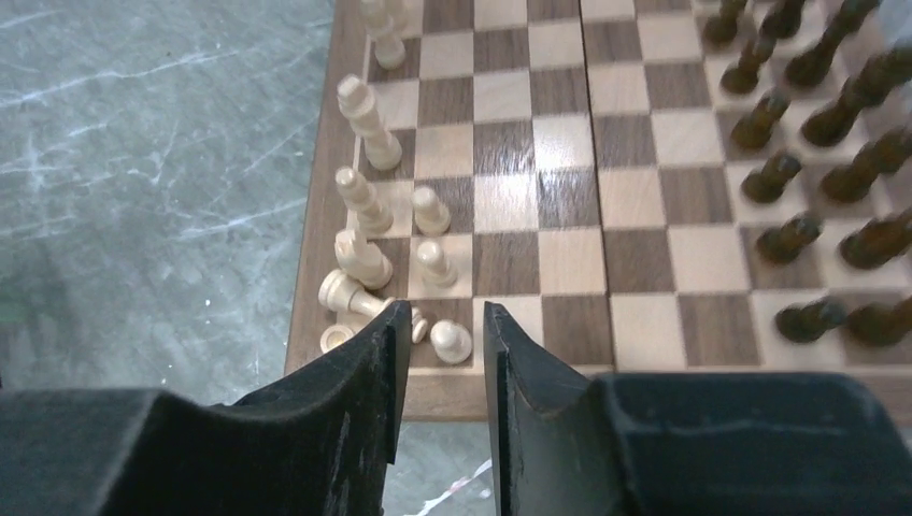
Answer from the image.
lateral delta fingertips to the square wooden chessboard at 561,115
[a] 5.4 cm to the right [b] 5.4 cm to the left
a
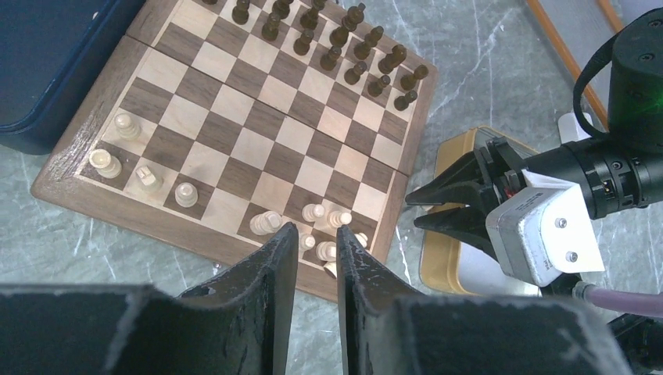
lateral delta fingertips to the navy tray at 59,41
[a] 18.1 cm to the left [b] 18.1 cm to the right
a
